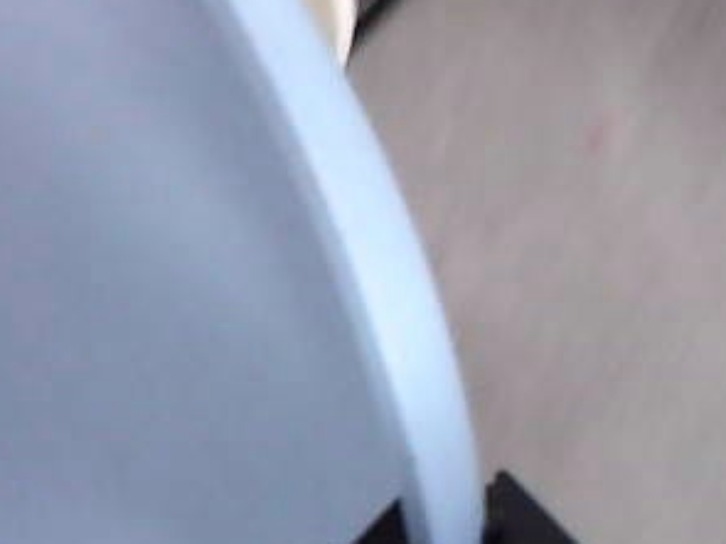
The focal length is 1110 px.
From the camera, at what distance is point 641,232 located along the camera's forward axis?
488mm

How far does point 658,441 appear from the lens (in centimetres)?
45.3

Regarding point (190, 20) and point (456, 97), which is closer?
point (190, 20)

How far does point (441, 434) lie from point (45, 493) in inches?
4.72

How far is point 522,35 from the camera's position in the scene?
1.722ft

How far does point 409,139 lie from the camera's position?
1.661 ft

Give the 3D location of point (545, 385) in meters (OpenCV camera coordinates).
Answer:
(0.076, 0.048, 0.463)

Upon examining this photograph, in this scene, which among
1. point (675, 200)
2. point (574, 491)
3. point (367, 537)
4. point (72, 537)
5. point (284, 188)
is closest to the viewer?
point (367, 537)

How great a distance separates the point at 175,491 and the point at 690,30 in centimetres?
42.0

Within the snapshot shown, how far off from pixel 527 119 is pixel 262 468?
1.220 feet

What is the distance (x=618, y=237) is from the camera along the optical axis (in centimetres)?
48.7

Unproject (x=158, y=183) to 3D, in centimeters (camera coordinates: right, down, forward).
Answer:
(-2.8, -1.2, 15.8)

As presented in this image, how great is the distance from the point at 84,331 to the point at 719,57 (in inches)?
16.31

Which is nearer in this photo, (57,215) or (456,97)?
(57,215)

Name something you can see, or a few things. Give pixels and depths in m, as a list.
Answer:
- blue plate (28, 259): 0.185 m

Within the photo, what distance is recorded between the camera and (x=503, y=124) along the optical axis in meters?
0.51

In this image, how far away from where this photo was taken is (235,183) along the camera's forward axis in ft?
0.48

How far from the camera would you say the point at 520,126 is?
19.99 inches
